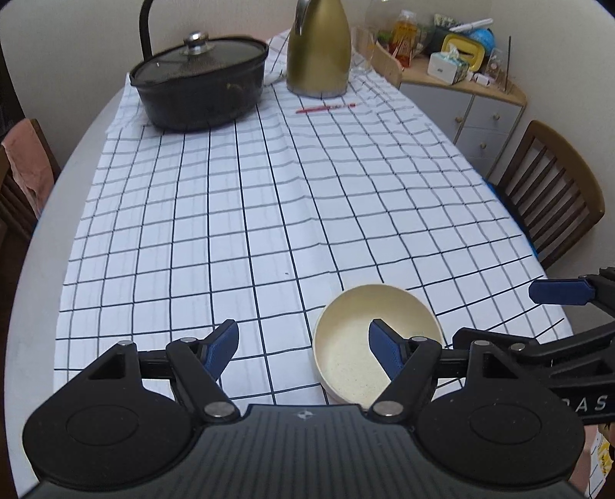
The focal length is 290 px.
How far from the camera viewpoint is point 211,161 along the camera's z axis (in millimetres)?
417

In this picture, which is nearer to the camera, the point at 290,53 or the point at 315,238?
the point at 315,238

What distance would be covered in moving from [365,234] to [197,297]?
0.21m

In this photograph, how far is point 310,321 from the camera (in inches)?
11.20

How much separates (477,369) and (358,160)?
0.41 metres

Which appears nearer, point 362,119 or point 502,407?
point 502,407

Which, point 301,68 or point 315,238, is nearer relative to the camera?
point 315,238

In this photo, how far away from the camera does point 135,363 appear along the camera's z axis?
75 millimetres

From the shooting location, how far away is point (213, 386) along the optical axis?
2.73 inches

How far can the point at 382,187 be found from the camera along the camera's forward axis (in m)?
0.40

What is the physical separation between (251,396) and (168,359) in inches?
7.12

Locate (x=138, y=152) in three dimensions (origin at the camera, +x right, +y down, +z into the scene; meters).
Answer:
(-0.299, -0.185, 0.434)

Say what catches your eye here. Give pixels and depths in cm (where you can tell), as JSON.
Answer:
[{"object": "gold jug", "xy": [318, 50], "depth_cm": 47.0}, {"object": "checked cloth", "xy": [269, 215], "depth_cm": 36.0}, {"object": "red pen", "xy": [324, 108], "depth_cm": 52.7}, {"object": "table", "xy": [38, 246]}, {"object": "black lidded pot", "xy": [200, 85], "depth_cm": 37.5}]

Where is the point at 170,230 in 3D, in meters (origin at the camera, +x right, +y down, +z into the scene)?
(-0.171, -0.032, 0.340)

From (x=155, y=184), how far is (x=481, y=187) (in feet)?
1.75

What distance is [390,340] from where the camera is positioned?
0.11 metres

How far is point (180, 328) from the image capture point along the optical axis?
10.67 inches

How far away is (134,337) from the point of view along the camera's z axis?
0.26 m
